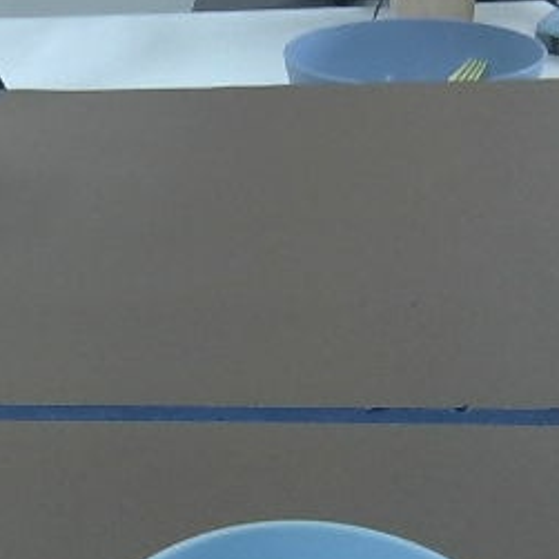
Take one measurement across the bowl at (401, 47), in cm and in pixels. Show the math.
Real size ≈ 19.7 cm
Edges: (285, 53), (541, 46)
Size in pixels = √((541 - 285)² + (53 - 46)²) = 256 px
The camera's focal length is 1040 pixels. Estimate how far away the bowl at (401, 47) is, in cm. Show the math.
Depth = focal length · real size / size in pixels = 1040 · 19.7 / 256 = 80.0 cm
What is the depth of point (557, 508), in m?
0.32
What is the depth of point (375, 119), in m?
0.64
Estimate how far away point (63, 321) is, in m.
0.43
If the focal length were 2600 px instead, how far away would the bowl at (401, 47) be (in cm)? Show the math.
Depth = focal length · real size / size in pixels = 2600 · 19.7 / 256 = 200.1 cm
